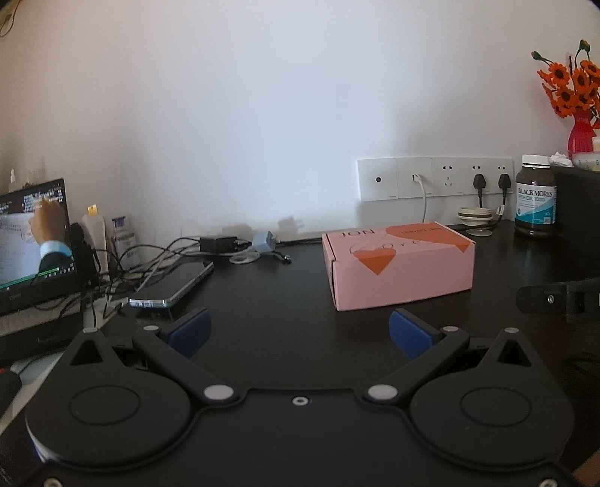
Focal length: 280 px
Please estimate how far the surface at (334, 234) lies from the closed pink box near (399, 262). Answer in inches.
around 4.7 inches
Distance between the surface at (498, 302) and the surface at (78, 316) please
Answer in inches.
around 22.9 inches
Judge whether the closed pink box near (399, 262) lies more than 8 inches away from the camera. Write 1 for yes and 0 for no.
1
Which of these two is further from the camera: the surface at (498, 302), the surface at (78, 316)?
the surface at (78, 316)
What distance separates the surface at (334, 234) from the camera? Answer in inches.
around 15.2 inches
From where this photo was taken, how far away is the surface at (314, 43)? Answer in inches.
around 19.9 inches
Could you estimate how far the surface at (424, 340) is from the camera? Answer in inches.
around 4.0 inches
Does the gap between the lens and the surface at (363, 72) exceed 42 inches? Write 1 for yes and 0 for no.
0
